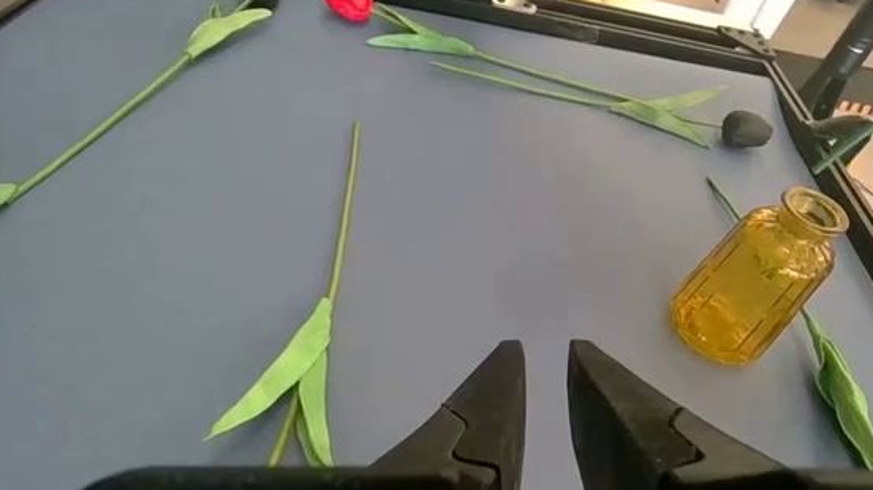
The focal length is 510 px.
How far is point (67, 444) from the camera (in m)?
0.236
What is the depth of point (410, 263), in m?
0.341
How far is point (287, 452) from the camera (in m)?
0.250
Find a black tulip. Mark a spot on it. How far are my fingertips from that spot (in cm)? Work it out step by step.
Where the fingertips would meet: at (549, 366), depth ≈ 10.9 cm
Black tulip: at (747, 131), depth ≈ 49.3 cm
Forward = object depth - fingertip depth = 49.3 - 10.9 = 38.4 cm
Right of the fingertips ≈ 22.9 cm
Down from the fingertips ≈ -16.1 cm
Total distance = √(forward² + right² + down²) = √(38.4² + 22.9² + (-16.1)²) = 47.5 cm
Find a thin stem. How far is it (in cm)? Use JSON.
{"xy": [451, 68], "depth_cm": 50.2}
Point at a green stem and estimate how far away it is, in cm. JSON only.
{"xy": [824, 163], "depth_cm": 49.7}
